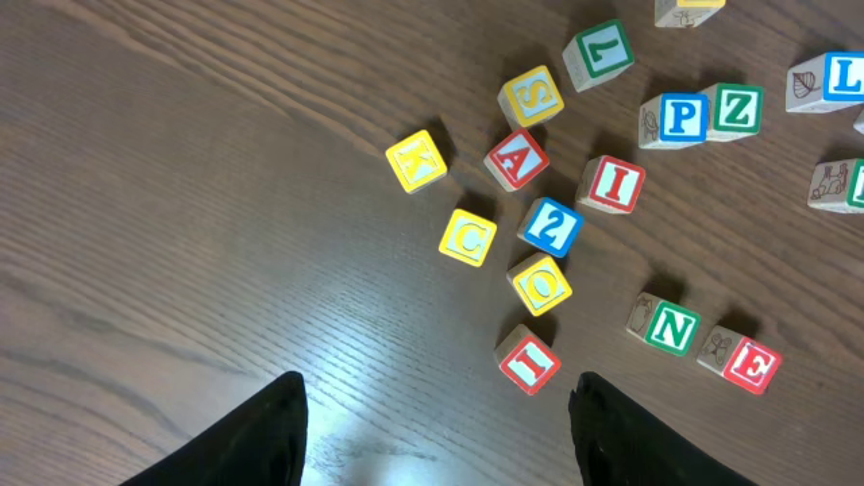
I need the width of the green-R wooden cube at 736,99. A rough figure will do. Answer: approx. 31 mm
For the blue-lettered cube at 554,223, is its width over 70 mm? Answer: nope
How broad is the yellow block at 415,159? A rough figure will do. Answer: approx. 30 mm
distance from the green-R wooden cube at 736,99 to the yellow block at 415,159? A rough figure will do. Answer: approx. 204 mm
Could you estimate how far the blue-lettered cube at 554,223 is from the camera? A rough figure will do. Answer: approx. 277 mm
